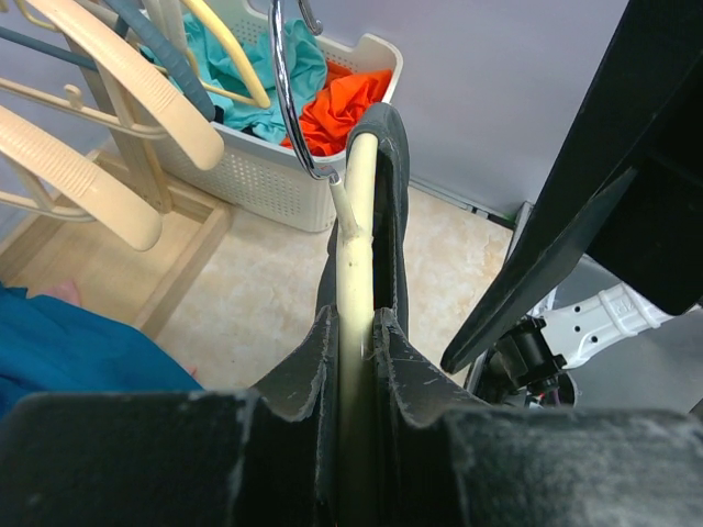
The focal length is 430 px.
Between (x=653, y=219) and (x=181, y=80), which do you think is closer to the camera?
(x=653, y=219)

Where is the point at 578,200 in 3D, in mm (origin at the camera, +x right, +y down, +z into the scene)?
(61, -18, 117)

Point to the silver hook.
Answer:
[286,99]

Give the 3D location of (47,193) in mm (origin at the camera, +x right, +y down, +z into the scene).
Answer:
(-165, -38, 226)

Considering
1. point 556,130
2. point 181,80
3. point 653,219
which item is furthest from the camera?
point 556,130

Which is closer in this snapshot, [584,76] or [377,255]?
[377,255]

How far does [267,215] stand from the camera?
0.68 m

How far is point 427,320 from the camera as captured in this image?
2.139ft

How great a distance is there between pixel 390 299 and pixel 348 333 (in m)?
0.05

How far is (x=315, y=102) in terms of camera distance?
1.961ft

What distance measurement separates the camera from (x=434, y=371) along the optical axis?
0.09 meters

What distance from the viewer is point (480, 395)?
0.60 meters

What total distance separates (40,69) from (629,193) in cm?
78.5

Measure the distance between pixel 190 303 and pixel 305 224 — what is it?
0.21 m

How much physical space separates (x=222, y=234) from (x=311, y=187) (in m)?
0.19

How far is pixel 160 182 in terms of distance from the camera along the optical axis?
0.61 metres

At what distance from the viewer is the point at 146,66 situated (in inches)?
9.19

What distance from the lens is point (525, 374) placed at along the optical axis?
1.614 ft
